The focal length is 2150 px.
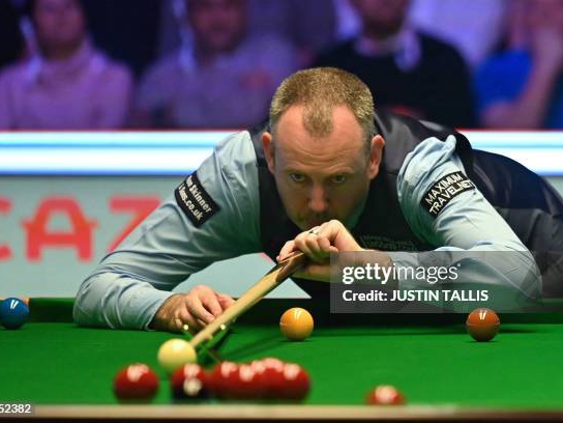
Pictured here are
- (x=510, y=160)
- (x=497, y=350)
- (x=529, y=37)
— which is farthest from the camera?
(x=529, y=37)

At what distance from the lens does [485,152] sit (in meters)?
7.31

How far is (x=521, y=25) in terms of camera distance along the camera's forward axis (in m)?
12.0

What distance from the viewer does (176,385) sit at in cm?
353

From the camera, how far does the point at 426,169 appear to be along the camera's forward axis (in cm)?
604

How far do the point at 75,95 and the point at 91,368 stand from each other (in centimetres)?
811

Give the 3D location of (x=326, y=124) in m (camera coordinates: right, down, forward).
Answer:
(0.12, -0.23, 5.85)

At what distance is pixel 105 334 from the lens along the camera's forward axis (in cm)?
579

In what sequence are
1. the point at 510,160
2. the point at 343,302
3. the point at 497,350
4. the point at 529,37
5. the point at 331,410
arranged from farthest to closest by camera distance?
the point at 529,37
the point at 510,160
the point at 343,302
the point at 497,350
the point at 331,410

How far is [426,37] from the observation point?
12019 mm

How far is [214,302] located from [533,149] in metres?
6.63

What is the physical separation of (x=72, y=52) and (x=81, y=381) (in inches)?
337

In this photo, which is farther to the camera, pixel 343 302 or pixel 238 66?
pixel 238 66

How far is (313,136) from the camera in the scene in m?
5.80

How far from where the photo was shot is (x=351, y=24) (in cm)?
1210

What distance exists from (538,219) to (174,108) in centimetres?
538

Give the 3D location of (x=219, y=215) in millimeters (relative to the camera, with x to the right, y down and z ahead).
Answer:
(-186, 11, 6507)

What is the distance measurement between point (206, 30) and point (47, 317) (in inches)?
237

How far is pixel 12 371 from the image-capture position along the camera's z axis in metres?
4.42

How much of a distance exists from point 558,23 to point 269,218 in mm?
5795

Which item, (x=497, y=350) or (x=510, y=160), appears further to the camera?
(x=510, y=160)

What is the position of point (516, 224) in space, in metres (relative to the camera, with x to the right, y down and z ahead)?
(0.76, 0.04, 7.00)
